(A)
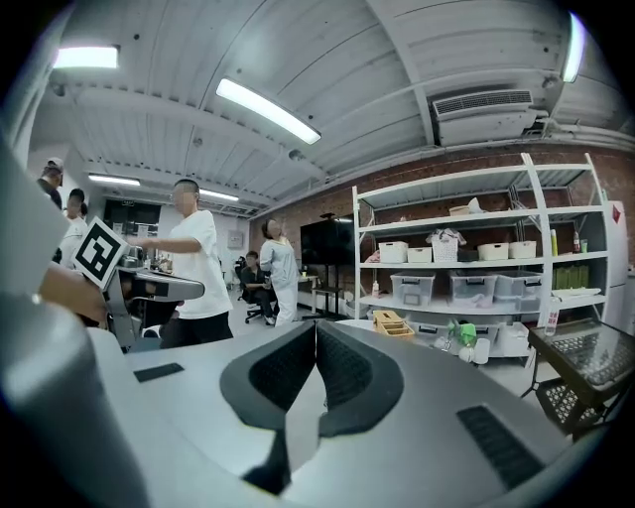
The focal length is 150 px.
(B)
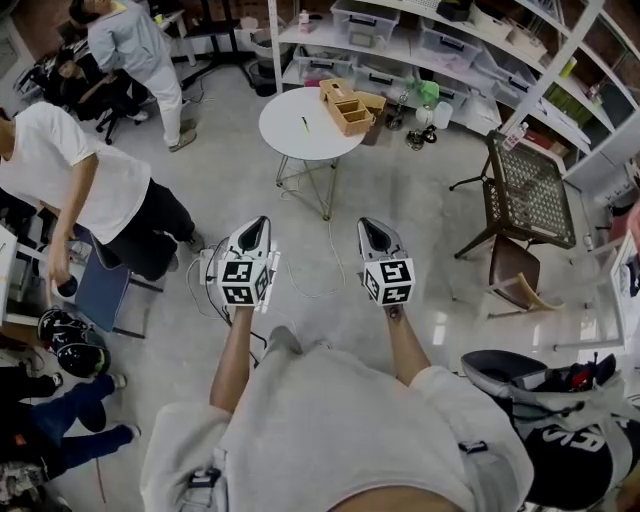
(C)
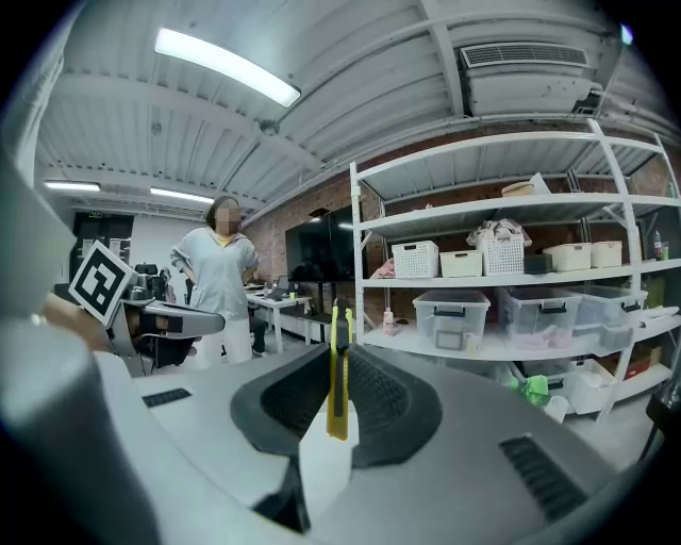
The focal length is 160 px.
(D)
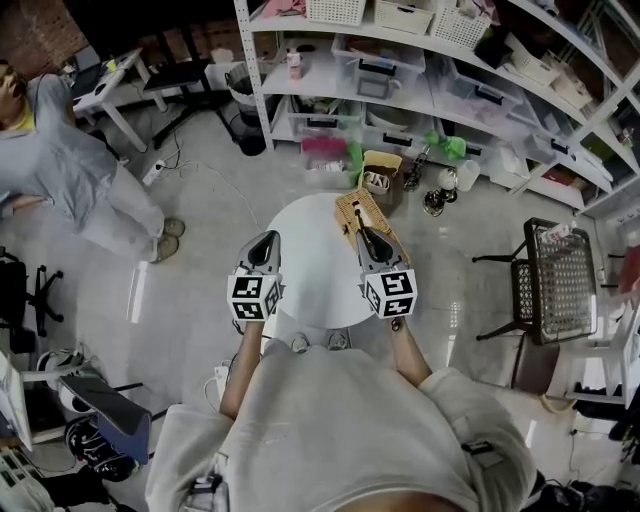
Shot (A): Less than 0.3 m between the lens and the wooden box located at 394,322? no
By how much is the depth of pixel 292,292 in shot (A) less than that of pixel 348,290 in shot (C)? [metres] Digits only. 0.33
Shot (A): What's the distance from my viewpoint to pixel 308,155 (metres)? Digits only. 2.44
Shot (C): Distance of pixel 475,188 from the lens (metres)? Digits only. 1.15
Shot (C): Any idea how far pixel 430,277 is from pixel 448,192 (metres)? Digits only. 1.05
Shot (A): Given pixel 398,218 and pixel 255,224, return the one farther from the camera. pixel 255,224
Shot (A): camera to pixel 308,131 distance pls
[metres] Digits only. 1.44
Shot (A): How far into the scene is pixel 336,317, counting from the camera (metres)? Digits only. 2.38
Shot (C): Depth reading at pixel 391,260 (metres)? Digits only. 1.20
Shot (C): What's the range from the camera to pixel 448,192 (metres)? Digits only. 1.31
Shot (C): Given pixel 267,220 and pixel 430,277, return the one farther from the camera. pixel 267,220
